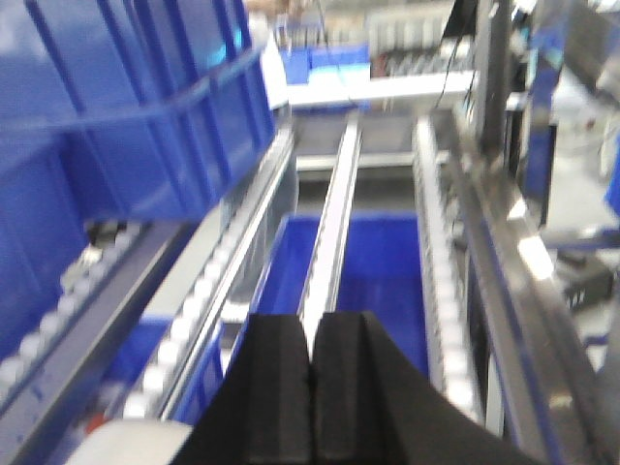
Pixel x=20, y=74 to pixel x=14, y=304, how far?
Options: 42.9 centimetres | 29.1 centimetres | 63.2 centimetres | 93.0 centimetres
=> 29.1 centimetres
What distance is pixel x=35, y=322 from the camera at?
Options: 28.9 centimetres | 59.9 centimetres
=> 59.9 centimetres
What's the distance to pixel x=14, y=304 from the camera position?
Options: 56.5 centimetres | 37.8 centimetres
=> 56.5 centimetres
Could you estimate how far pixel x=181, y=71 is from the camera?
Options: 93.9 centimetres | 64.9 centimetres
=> 64.9 centimetres
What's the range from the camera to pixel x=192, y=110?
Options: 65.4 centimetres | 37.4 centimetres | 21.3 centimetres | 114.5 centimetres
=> 65.4 centimetres
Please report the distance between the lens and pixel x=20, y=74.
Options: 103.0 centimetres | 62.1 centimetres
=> 62.1 centimetres
